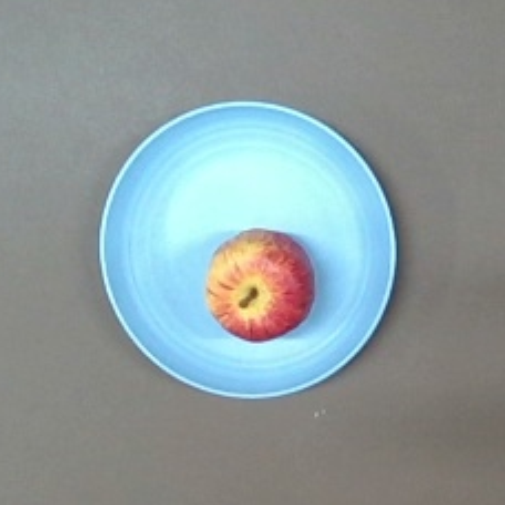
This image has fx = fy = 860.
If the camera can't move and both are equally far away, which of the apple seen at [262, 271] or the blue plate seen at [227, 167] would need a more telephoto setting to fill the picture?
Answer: the apple
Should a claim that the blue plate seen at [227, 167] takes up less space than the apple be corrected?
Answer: yes
